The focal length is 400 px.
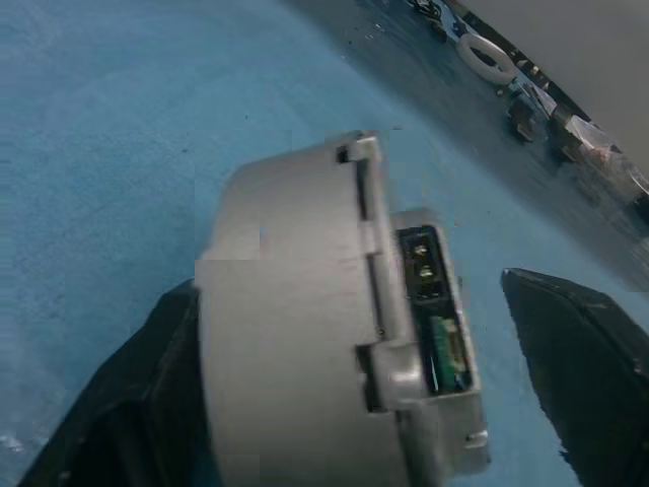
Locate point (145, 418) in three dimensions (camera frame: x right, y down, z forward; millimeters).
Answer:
(-28, 26, 60)

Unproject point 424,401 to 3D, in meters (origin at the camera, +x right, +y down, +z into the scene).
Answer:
(0.016, 0.024, 0.063)

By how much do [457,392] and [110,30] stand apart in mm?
207

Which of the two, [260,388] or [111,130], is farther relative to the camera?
[111,130]

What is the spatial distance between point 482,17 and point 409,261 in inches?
22.02

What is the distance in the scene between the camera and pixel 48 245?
108 mm

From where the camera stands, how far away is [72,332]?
9.8 cm

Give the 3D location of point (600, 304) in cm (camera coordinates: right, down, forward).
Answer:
(5.2, 1.1, 7.4)

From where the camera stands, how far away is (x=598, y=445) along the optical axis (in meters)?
0.069

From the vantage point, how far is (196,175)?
0.153m

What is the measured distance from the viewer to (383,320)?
67 millimetres

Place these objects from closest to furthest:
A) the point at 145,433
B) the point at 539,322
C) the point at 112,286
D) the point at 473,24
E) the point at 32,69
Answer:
the point at 145,433 → the point at 539,322 → the point at 112,286 → the point at 32,69 → the point at 473,24

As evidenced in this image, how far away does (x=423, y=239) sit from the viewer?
89 mm

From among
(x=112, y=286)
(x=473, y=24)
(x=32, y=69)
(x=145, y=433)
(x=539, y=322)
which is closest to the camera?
(x=145, y=433)

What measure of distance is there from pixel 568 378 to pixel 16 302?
0.410 ft

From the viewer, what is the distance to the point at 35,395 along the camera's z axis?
0.287 feet

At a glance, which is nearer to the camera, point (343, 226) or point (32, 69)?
point (343, 226)

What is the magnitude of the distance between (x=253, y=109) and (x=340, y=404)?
0.174 m

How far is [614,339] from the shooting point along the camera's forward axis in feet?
0.217

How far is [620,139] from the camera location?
55.3cm

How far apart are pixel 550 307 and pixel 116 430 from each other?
0.273 ft

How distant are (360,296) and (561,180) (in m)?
0.531

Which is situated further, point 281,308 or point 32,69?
point 32,69
